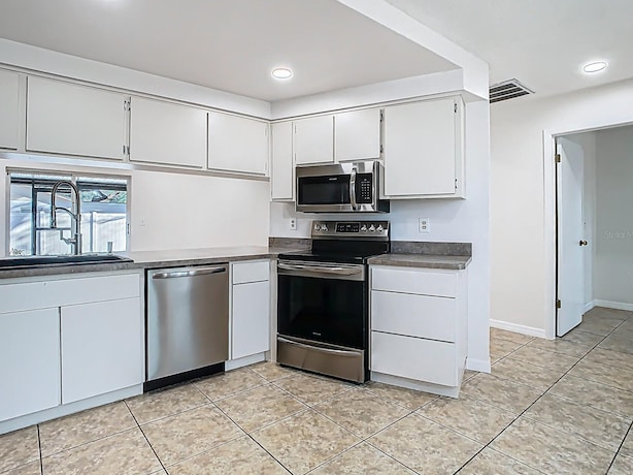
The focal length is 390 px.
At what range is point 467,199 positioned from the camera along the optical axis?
303 cm

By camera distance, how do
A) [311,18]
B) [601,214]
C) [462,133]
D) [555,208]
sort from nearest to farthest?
[311,18] < [462,133] < [555,208] < [601,214]

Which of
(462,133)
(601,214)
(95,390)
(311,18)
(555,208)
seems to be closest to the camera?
(311,18)

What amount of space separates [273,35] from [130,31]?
0.79 metres

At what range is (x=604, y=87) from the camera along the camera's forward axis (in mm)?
3458

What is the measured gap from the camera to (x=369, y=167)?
3015 mm

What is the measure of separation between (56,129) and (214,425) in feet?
6.70

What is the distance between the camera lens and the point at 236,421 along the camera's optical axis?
226cm

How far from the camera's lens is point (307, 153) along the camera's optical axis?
3.34 metres

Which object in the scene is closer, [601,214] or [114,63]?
[114,63]

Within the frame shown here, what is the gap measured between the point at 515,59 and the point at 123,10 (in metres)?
2.59

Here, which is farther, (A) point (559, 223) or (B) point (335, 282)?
(A) point (559, 223)

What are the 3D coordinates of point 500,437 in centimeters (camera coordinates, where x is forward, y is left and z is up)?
(211, -98, -106)

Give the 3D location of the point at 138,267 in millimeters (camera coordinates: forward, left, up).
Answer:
(2514, 1139, -194)

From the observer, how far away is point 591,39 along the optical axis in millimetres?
2573

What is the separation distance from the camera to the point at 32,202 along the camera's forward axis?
3543mm

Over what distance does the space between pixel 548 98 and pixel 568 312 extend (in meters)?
2.14

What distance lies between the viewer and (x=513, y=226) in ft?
13.4

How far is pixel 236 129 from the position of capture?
10.9 feet

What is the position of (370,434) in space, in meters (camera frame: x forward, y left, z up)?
(2.14, -0.29, -1.06)

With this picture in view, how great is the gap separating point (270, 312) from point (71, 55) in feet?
7.33

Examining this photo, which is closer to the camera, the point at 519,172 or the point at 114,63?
the point at 114,63

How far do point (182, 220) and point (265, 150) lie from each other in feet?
3.37
